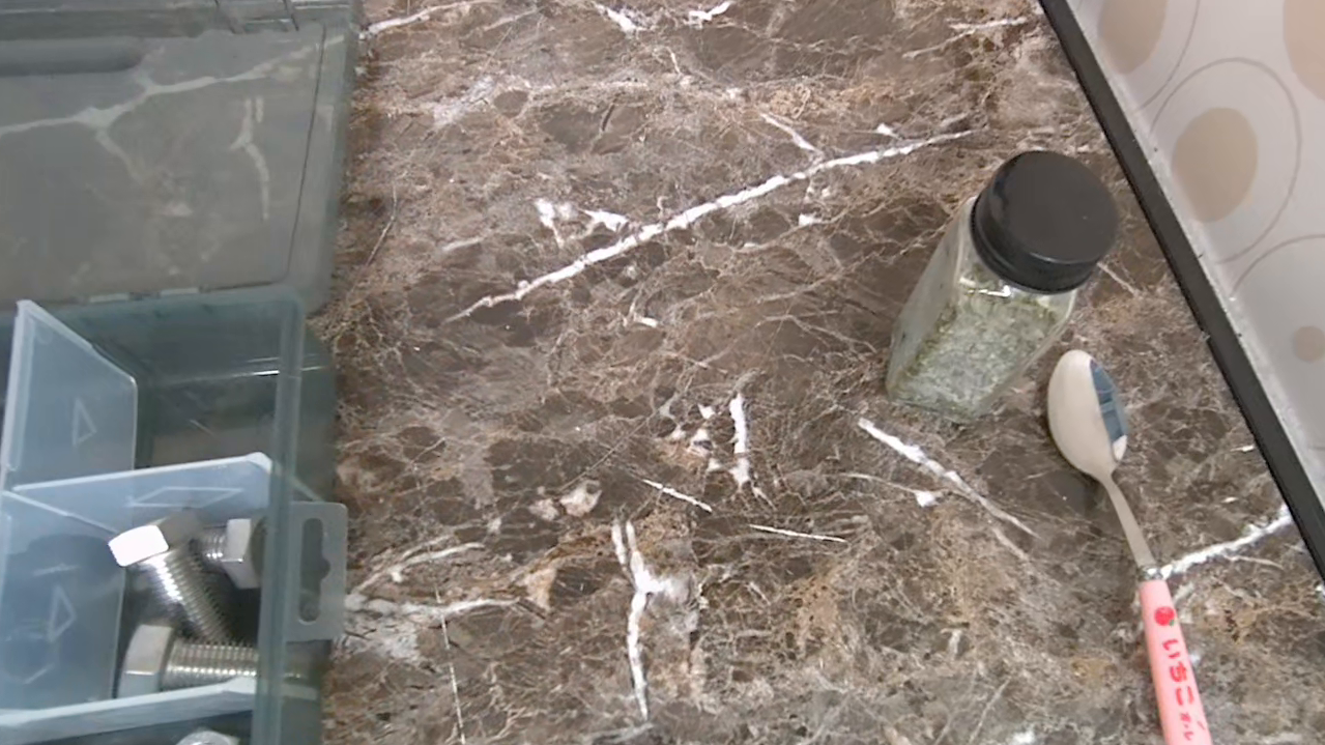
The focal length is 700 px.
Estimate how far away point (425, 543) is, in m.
0.273
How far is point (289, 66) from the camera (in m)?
0.349
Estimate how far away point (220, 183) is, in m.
0.322
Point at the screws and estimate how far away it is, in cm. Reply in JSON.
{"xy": [186, 592], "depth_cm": 23.4}
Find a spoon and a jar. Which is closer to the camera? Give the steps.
Spoon: pixel (1120, 509), depth ~ 29.0 cm
Jar: pixel (998, 292), depth ~ 23.3 cm
Comparison: 23.3 < 29.0
Closer: jar
